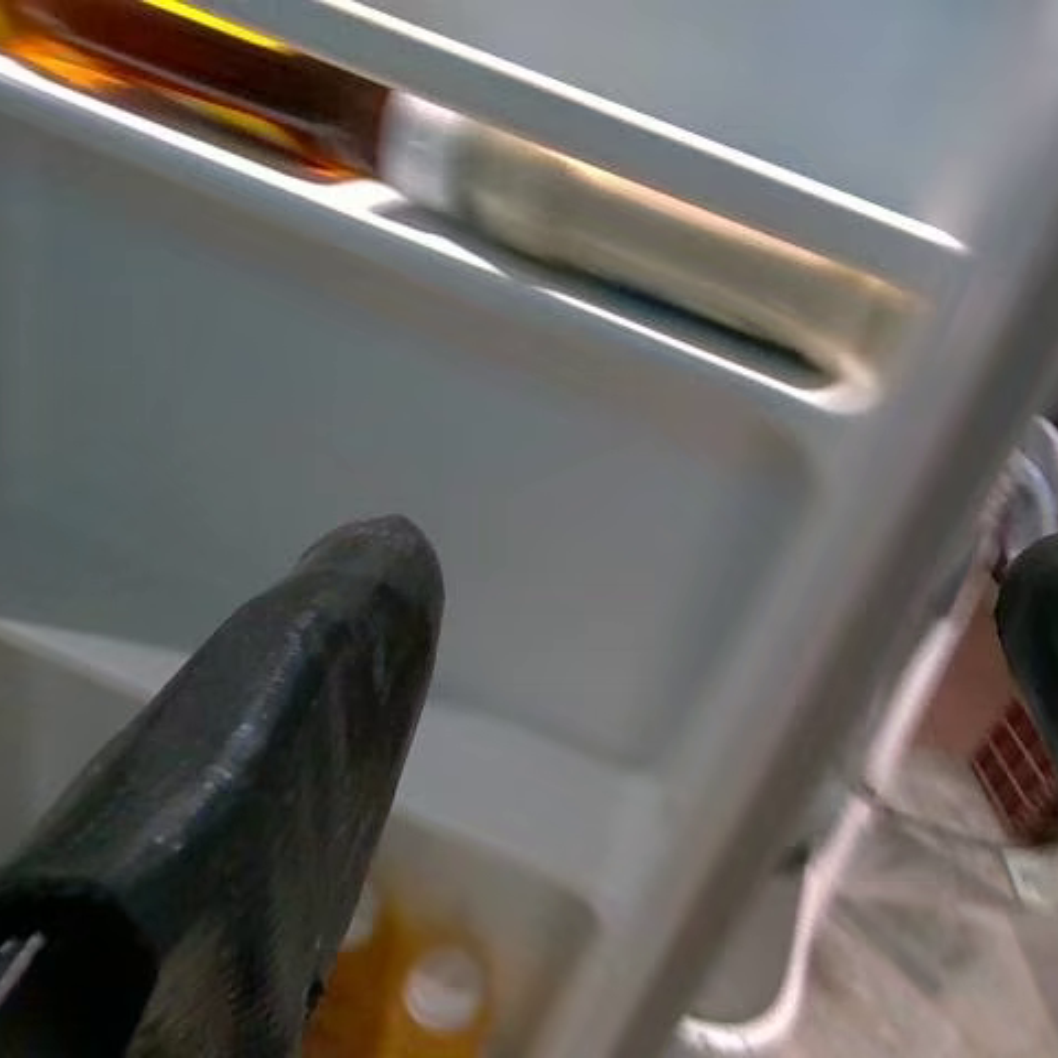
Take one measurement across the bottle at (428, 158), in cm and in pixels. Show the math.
Physical size ~ 2.7 cm
Edge pixels: (413, 200), (447, 111)
Size in the image = sqrt((447 - 413)**2 + (200 - 111)**2) = 95 px
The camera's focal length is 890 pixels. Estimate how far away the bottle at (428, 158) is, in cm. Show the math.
Depth = focal length * physical size / size in the image = 890 * 2.7 / 95 = 25.3 cm
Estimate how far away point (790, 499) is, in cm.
26.0
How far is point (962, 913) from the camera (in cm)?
117.8
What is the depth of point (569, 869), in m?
0.332
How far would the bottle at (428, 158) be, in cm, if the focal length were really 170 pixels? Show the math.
Depth = focal length * physical size / size in the image = 170 * 2.7 / 95 = 4.8 cm
